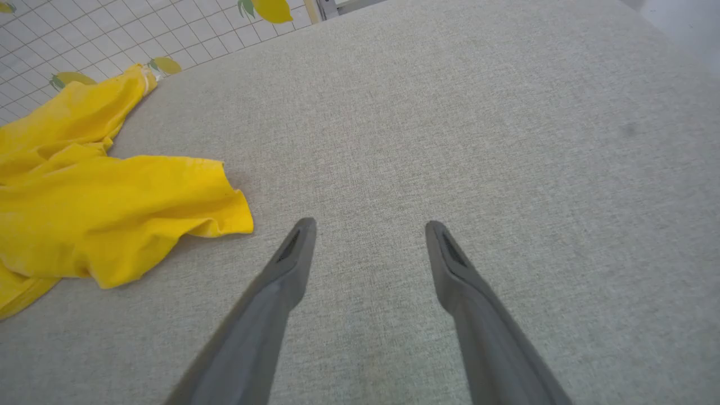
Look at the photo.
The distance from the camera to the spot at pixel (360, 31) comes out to 259mm.
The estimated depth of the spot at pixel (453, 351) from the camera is 122mm.
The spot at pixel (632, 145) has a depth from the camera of 158mm.
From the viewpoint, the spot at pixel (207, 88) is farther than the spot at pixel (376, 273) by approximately 119mm.
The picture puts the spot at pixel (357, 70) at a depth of 226mm.
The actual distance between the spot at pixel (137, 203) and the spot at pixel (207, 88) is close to 149mm.
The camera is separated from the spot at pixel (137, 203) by 164mm.
